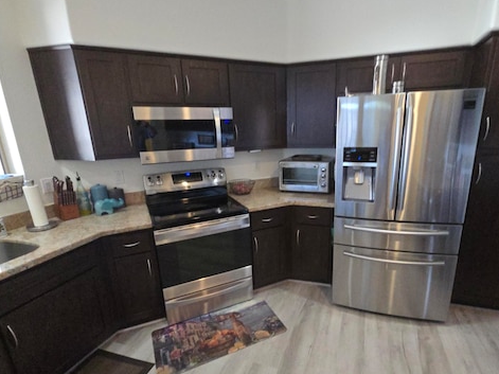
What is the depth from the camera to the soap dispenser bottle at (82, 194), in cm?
230.5
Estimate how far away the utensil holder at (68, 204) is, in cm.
219.5
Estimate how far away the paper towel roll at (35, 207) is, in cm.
196.2
